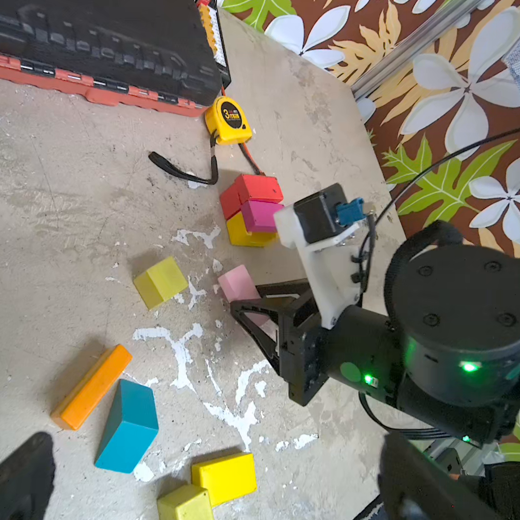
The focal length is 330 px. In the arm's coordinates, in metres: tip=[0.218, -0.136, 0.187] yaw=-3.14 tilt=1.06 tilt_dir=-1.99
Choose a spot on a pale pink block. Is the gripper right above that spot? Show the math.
Pale pink block: pixel (235, 282)
Going straight down, the gripper lands at: (59, 449)
Error right in the picture ≈ 0.135 m
Error up in the picture ≈ 0.139 m
Picture right, in the arm's axes = (cos(yaw), sin(yaw)) = (cos(-3.14), sin(-3.14)) = (-1.000, -0.002)
Picture up, in the arm's axes = (-sin(yaw), cos(yaw)) = (0.002, -1.000)
Move = error right × picture right + error up × picture up = 0.135 × (-1.000, -0.002) + 0.139 × (0.002, -1.000) = (-0.135, -0.139) m
New position = tip + move = (0.218, -0.136) + (-0.135, -0.139) = (0.083, -0.275) m
Length of the move = √((-0.135)² + (-0.139)²) = 0.194 m
Lined up (within 0.02 m)? 0.194 ≥ 0.02, so no
